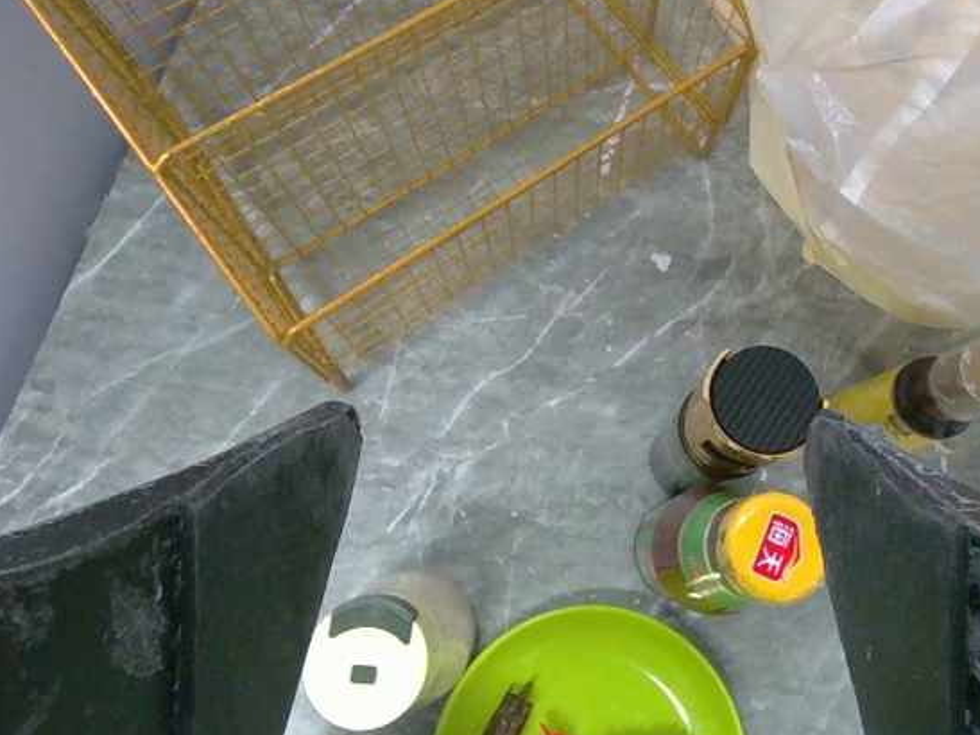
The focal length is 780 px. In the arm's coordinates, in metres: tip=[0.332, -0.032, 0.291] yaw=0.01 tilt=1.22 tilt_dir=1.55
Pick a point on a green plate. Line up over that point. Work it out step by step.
Green plate: at (629, 691)
Spot straight below the gripper: (544, 529)
Gap right in the image ≈ 0.045 m
Gap up in the image ≈ -0.078 m
Image right, in the arm's axes = (cos(yaw), sin(yaw)) = (cos(0.01), sin(0.01)) = (1.000, 0.010)
Image up, in the arm's axes = (-sin(yaw), cos(yaw)) = (-0.010, 1.000)
Move = gap right · image right + gap up · image up = 0.045 · (1.000, 0.010) + (-0.078) · (-0.010, 1.000) = (0.046, -0.078) m
New position = tip + move = (0.332, -0.032) + (0.046, -0.078) = (0.378, -0.110) m
Distance to move = √(0.046² + (-0.078)²) = 0.091 m
Already lined up (within 0.02 m)? 0.091 ≥ 0.02, so no
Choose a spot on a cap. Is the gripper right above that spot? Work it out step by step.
Cap: at (771, 547)
Spot straight below the gripper: (544, 529)
Gap right in the image ≈ 0.064 m
Gap up in the image ≈ -0.019 m
Image right, in the arm's axes = (cos(yaw), sin(yaw)) = (cos(0.01), sin(0.01)) = (1.000, 0.010)
Image up, in the arm's axes = (-sin(yaw), cos(yaw)) = (-0.010, 1.000)
Move = gap right · image right + gap up · image up = 0.064 · (1.000, 0.010) + (-0.019) · (-0.010, 1.000) = (0.064, -0.018) m
New position = tip + move = (0.332, -0.032) + (0.064, -0.018) = (0.396, -0.050) m
Distance to move = √(0.064² + (-0.018)²) = 0.066 m
Lined up (within 0.02 m)? 0.066 ≥ 0.02, so no
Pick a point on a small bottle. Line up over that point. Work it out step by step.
Small bottle: at (930, 395)
Spot straight below the gripper: (544, 529)
Gap right in the image ≈ 0.154 m
Gap up in the image ≈ 0.047 m
Image right, in the arm's axes = (cos(yaw), sin(yaw)) = (cos(0.01), sin(0.01)) = (1.000, 0.010)
Image up, in the arm's axes = (-sin(yaw), cos(yaw)) = (-0.010, 1.000)
Move = gap right · image right + gap up · image up = 0.154 · (1.000, 0.010) + 0.047 · (-0.010, 1.000) = (0.154, 0.049) m
New position = tip + move = (0.332, -0.032) + (0.154, 0.049) = (0.486, 0.017) m
Distance to move = √(0.154² + 0.049²) = 0.162 m
Already lined up (within 0.02 m)? 0.162 ≥ 0.02, so no
